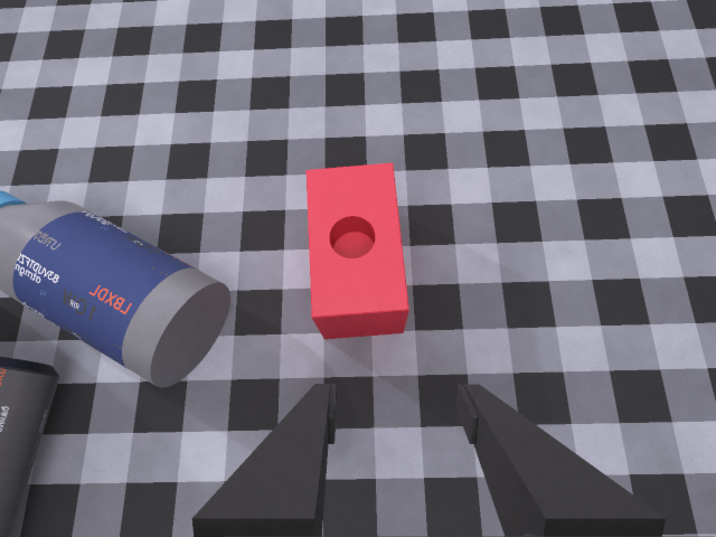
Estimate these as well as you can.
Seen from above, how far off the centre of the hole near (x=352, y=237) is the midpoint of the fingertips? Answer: 7.1 cm
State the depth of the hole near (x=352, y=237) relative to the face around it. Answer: 1.7 cm
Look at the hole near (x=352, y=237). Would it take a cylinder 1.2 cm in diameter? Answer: Yes
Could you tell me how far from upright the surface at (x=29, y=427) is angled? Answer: 1°
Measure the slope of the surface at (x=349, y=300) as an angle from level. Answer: 0°
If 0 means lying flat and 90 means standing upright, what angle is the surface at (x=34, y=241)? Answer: 2°
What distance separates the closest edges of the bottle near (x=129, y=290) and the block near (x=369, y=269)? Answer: 4.2 cm
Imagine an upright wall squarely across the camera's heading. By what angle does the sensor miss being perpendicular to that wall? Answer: 19°
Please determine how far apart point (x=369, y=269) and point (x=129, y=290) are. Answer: 10.0 cm
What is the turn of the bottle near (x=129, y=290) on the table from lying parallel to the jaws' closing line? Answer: 28°
